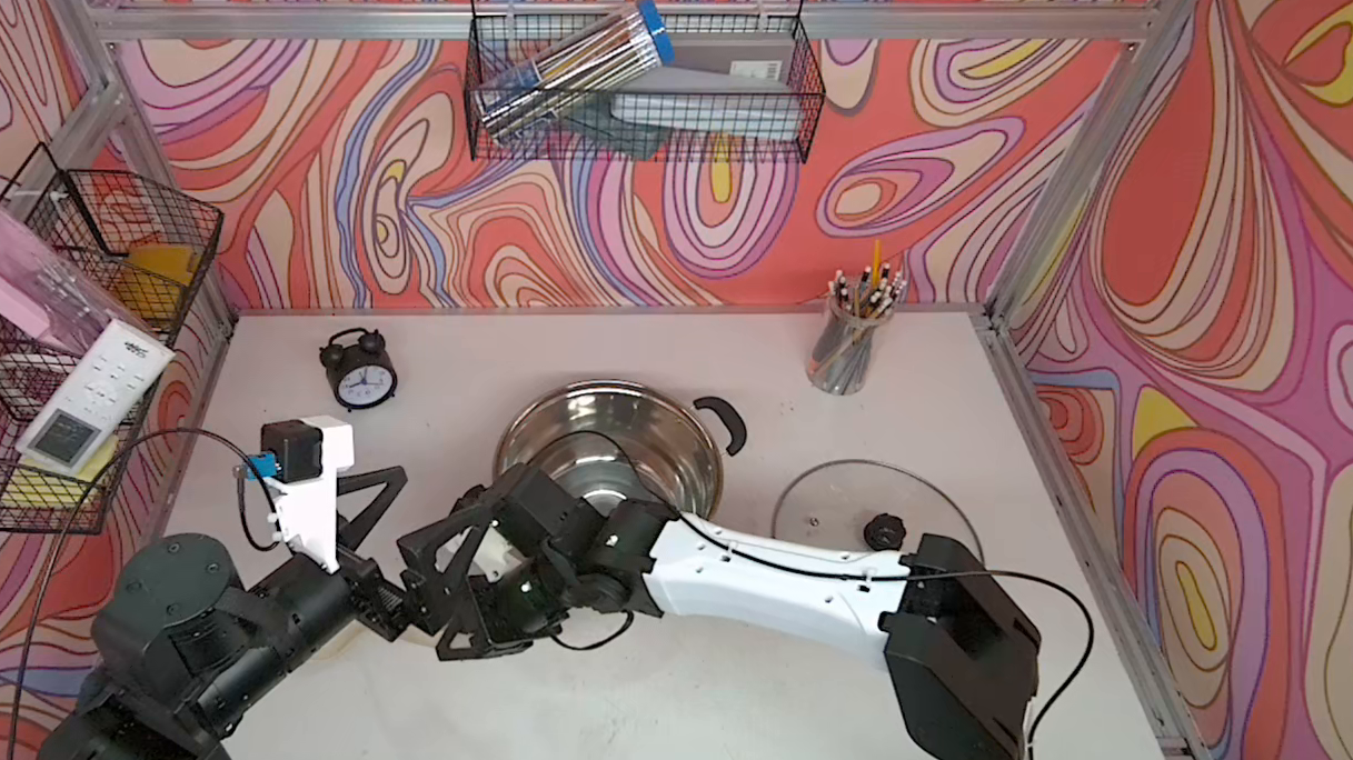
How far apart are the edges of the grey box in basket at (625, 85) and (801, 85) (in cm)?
20.9
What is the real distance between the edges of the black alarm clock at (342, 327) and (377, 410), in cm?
12.5
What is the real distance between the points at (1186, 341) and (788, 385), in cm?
45.3
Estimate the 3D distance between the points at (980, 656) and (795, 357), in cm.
69.7
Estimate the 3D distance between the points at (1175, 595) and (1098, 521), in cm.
15.3
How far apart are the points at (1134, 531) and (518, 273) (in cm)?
86.6
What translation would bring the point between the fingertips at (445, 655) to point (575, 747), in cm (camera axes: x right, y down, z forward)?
12.4, 11.4, 5.8
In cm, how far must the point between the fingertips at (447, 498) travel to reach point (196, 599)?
20.6
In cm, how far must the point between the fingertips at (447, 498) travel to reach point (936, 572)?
32.8
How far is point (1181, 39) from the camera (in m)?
0.91
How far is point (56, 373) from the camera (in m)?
0.71
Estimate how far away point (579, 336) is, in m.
1.24
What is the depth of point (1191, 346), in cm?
88.3
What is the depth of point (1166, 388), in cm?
92.0
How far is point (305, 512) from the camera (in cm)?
49.2
